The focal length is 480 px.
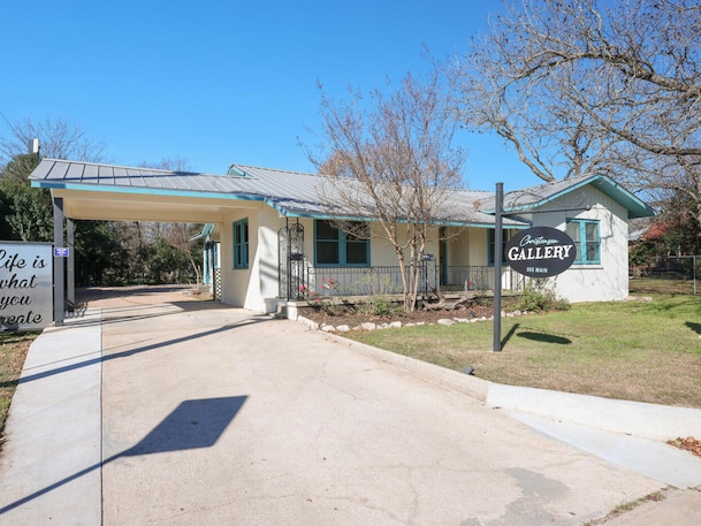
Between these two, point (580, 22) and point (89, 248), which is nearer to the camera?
point (580, 22)

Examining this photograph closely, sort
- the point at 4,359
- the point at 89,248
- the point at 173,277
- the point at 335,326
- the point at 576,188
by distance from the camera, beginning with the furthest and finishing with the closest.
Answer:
the point at 173,277 > the point at 89,248 > the point at 576,188 > the point at 335,326 > the point at 4,359

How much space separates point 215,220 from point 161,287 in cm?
1513

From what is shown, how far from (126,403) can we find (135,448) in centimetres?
133

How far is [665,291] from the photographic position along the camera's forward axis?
2026cm

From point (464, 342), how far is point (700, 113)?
6021 mm

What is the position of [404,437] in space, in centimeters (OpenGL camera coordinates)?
(51, -164, -447)

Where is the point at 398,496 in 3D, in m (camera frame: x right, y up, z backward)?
(0.34, -1.65, -3.37)

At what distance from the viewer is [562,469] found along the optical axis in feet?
12.7

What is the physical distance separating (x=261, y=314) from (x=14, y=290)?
5.50m

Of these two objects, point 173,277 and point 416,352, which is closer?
point 416,352

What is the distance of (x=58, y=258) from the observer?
34.6ft

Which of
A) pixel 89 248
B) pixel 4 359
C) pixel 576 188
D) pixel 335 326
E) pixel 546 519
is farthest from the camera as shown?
pixel 89 248

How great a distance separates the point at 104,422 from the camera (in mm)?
4714

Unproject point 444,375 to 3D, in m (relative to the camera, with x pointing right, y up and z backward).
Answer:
(1.24, -1.48, -6.26)

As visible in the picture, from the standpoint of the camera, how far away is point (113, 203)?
1242 cm

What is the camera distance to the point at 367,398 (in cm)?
561

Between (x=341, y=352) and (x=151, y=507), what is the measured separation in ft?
16.4

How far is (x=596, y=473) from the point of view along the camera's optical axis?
150 inches

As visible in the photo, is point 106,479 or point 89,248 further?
point 89,248

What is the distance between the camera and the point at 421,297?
42.3 ft

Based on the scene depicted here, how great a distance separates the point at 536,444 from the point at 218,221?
14.2 meters

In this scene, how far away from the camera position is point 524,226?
15.8 metres
